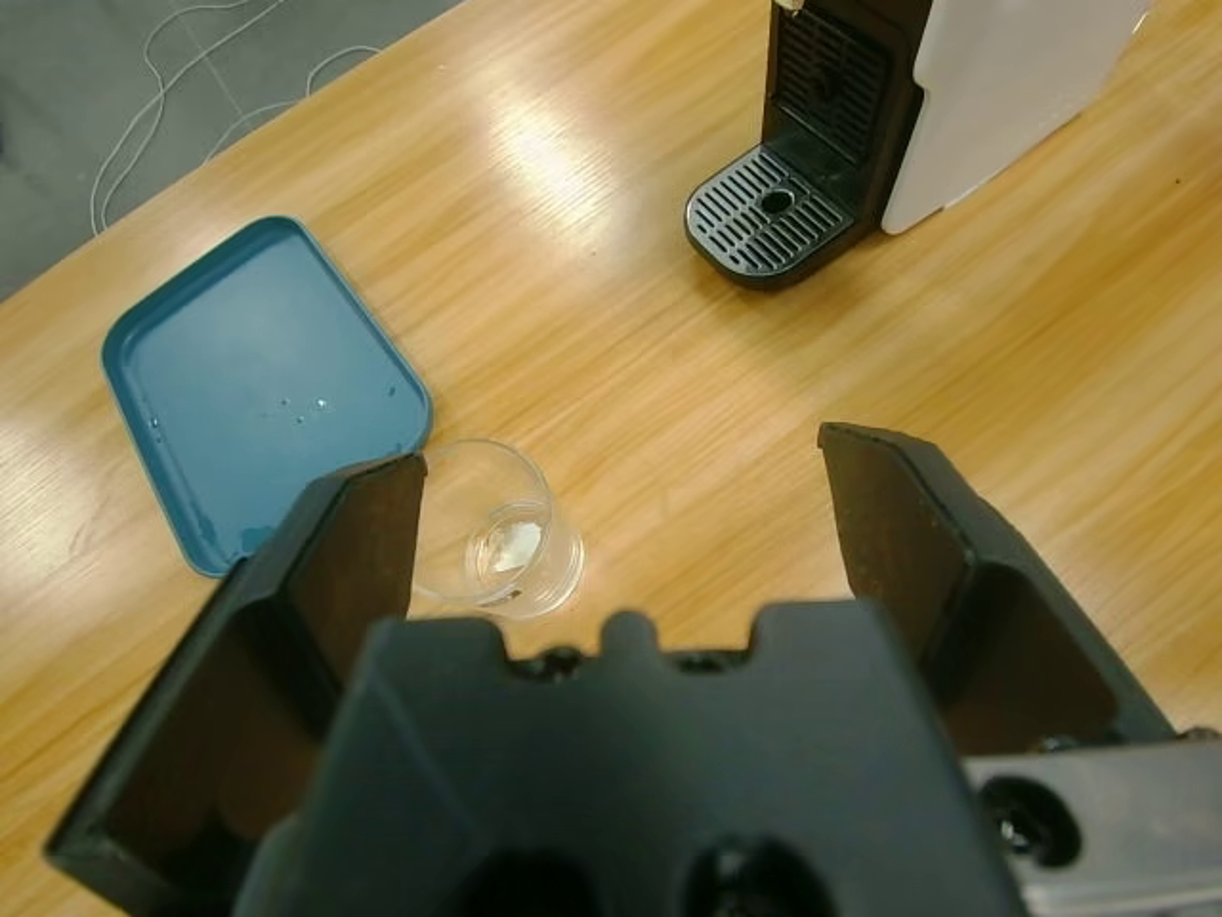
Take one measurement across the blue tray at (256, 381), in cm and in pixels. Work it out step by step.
Real size ≈ 17.0 cm
Edge pixels: (141, 460), (367, 314)
Apparent size = sqrt((367 - 141)^2 + (460 - 314)^2) = 269 px
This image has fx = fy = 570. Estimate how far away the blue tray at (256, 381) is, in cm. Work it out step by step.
Distance = focal length * real size / apparent size = 570 * 17.0 / 269 = 36.0 cm
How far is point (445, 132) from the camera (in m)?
0.43
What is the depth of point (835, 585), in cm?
28.7
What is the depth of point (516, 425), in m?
0.34
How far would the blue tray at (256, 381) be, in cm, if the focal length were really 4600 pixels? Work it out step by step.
Distance = focal length * real size / apparent size = 4600 * 17.0 / 269 = 290.7 cm
